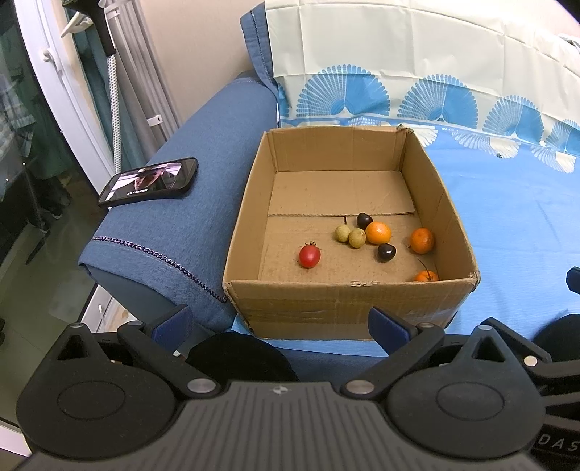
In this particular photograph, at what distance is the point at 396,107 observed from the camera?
657mm

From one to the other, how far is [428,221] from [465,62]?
0.583 m

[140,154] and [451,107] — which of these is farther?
[140,154]

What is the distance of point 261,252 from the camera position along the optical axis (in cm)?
42.3

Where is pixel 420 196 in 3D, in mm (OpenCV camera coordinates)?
(239, -80, 420)

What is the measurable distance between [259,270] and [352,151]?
0.299m

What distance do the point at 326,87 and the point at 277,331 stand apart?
65.0cm

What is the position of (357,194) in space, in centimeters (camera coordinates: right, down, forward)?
(14.1, -9.0, 48.9)

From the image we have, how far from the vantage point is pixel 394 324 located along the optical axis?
106mm

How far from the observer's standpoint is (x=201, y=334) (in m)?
0.360

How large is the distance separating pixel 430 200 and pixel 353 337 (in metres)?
0.241

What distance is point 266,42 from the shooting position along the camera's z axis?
61.0 centimetres

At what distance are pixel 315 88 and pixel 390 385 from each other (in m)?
0.771

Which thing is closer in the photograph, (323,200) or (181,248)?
(181,248)

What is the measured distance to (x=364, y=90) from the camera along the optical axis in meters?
0.649

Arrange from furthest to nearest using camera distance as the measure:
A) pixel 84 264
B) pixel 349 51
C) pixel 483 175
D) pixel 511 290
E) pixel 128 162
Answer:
pixel 128 162 > pixel 349 51 > pixel 483 175 > pixel 511 290 > pixel 84 264

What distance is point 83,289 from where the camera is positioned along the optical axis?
0.945 meters

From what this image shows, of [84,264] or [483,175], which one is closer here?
[84,264]

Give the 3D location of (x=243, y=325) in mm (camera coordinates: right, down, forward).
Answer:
(-55, 116, 361)

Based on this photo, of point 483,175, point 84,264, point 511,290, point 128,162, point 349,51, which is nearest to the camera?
point 84,264

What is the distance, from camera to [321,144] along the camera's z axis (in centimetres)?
50.0

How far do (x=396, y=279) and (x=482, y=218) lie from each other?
275 millimetres

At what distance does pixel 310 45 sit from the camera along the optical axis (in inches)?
23.40
